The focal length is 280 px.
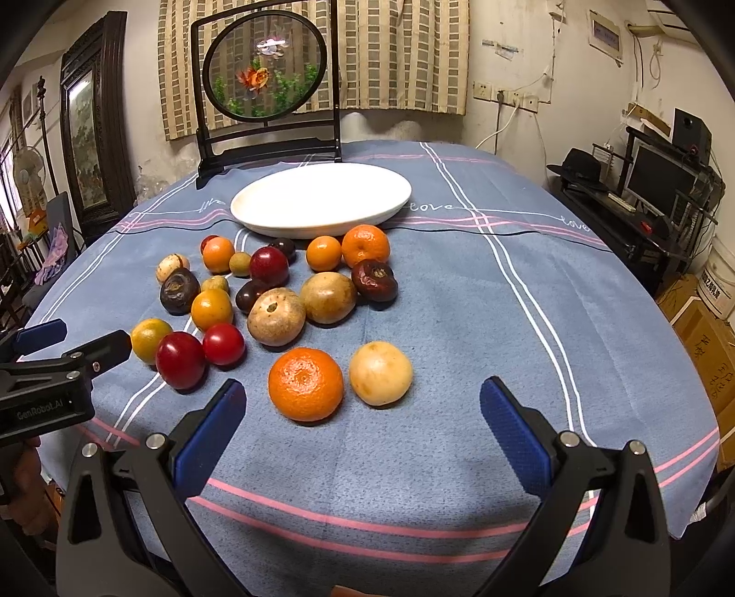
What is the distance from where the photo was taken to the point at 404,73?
88.4 cm

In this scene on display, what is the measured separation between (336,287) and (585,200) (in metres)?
1.293

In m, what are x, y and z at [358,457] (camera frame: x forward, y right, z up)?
(0.138, -0.003, -0.087)

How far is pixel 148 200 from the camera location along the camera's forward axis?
1.580 feet

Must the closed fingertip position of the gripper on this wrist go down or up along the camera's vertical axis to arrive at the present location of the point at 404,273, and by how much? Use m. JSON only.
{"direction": "up", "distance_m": 0.061}

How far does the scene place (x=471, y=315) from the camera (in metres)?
0.225

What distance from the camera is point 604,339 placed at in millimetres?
193

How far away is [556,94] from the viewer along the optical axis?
857mm

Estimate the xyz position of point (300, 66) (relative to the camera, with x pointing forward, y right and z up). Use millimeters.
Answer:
(462, -142, 525)

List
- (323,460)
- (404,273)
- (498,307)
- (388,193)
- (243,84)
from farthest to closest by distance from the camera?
(243,84), (388,193), (404,273), (498,307), (323,460)

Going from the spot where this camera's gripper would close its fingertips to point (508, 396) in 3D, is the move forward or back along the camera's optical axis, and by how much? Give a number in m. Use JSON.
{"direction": "back", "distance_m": 0.042}

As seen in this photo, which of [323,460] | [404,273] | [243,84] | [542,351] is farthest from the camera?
[243,84]

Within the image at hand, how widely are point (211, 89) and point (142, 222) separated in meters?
0.367

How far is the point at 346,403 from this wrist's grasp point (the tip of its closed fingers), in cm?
5.1

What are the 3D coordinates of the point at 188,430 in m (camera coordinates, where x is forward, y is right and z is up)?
(0.066, -0.052, -0.039)

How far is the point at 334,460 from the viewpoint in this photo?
0.137 meters

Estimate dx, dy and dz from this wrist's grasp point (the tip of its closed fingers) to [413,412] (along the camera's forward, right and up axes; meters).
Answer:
(0.033, 0.029, -0.032)

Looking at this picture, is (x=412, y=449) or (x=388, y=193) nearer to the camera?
(x=412, y=449)

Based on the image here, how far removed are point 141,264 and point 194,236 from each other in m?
0.092

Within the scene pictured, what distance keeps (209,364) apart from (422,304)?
180 mm

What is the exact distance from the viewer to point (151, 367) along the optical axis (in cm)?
18.5

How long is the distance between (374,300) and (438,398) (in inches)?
3.76

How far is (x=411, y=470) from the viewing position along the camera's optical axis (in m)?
0.131

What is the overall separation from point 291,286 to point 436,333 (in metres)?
0.140

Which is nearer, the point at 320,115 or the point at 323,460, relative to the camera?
the point at 323,460

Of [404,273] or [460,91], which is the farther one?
[460,91]

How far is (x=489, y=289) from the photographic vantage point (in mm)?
251
